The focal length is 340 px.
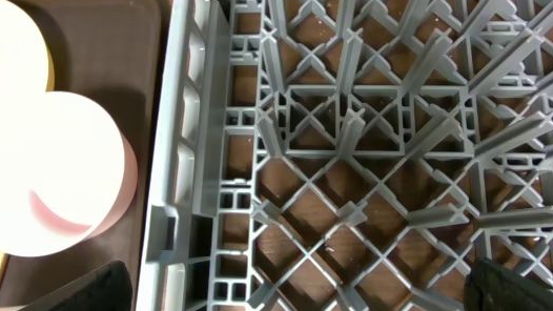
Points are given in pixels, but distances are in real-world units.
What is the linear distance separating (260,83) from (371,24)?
0.115 meters

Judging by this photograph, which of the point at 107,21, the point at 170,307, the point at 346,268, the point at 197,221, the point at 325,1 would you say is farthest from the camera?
the point at 107,21

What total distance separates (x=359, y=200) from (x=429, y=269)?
0.245 feet

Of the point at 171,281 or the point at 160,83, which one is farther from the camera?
the point at 160,83

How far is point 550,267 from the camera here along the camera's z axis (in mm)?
238

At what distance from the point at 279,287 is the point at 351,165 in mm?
111

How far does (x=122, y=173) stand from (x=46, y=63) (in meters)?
0.143

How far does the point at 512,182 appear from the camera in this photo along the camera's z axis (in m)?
0.248

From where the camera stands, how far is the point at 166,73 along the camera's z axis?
7.96 inches

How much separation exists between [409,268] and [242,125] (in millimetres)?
174

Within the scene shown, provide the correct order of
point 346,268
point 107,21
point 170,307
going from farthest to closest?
point 107,21, point 346,268, point 170,307

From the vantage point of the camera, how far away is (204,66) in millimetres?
244

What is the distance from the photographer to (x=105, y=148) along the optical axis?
29.6cm

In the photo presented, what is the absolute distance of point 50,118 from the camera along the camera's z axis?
0.275m

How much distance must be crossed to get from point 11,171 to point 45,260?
7.6 cm

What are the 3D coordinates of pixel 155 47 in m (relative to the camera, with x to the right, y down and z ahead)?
(-0.111, -0.099, 0.321)

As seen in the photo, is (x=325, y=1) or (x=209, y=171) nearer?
(x=209, y=171)

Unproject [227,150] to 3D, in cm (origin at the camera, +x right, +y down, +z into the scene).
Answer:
(-4.0, -0.4, 28.9)

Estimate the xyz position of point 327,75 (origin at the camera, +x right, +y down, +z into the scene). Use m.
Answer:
(0.043, -0.067, 0.284)

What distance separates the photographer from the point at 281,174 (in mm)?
281

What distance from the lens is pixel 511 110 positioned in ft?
0.843

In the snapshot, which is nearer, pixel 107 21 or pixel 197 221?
pixel 197 221

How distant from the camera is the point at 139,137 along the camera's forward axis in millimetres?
301
